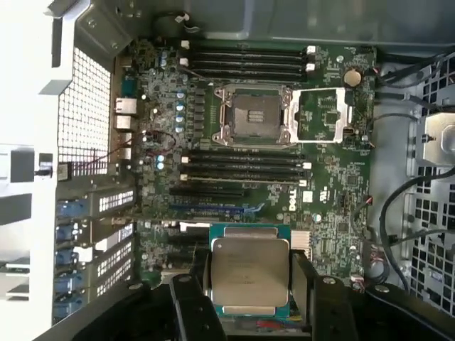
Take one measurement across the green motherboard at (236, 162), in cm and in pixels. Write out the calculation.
True size ≈ 27.8 cm
Endpoints: (138, 162), (368, 162)
Apparent size = 368 - 138 = 230 px
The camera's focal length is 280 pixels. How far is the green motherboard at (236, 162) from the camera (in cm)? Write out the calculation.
Depth = focal length * true size / apparent size = 280 * 27.8 / 230 = 33.8 cm
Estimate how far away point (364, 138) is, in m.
0.340
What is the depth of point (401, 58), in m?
0.353
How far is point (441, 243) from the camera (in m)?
0.302
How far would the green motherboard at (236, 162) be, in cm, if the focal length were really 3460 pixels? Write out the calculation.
Depth = focal length * true size / apparent size = 3460 * 27.8 / 230 = 418.2 cm
